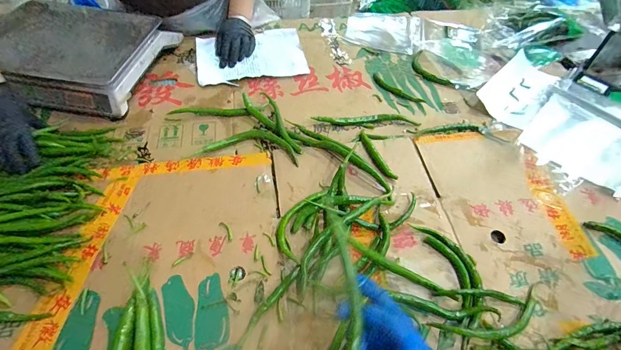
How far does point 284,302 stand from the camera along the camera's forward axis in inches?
18.57

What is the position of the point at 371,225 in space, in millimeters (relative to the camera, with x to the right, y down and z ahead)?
(104, 86, 553)

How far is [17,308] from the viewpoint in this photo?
1.476 feet

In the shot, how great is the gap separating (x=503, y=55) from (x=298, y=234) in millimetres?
763

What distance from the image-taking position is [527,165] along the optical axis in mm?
636

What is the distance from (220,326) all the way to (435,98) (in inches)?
26.02

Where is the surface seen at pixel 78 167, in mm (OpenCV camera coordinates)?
(-411, -13, 570)

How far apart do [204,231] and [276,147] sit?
215mm

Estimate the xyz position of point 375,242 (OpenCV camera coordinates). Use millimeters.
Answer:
(106, 110, 525)

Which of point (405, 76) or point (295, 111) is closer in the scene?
point (295, 111)

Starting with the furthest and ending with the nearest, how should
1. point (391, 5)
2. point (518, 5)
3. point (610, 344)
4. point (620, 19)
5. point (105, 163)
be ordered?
point (391, 5) > point (518, 5) > point (620, 19) > point (105, 163) > point (610, 344)

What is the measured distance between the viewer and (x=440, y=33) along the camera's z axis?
933mm

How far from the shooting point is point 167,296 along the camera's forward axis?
46.8 cm

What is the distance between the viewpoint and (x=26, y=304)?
0.454 meters

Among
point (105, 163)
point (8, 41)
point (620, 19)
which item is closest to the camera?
point (105, 163)

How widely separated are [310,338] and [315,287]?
6.9cm

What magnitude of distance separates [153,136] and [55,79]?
18.8 cm

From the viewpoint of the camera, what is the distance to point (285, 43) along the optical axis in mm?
855

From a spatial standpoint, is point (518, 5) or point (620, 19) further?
point (518, 5)

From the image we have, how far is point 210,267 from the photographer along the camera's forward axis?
496mm

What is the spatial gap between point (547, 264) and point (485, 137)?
10.83 inches

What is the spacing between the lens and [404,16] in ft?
3.247

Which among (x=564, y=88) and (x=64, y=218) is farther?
(x=564, y=88)
